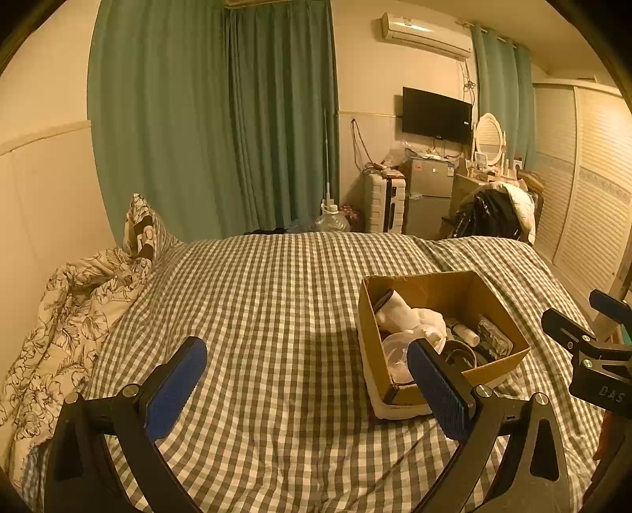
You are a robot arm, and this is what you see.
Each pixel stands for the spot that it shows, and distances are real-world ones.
Straight-line distance, pixel (x=152, y=366) to pixel (x=259, y=464): 230 millimeters.
Seen from the camera, of pixel (x=470, y=423) and pixel (x=152, y=366) the further one is pixel (x=152, y=366).
Pixel (x=259, y=464) has a depth from the camera of 214 millimeters.
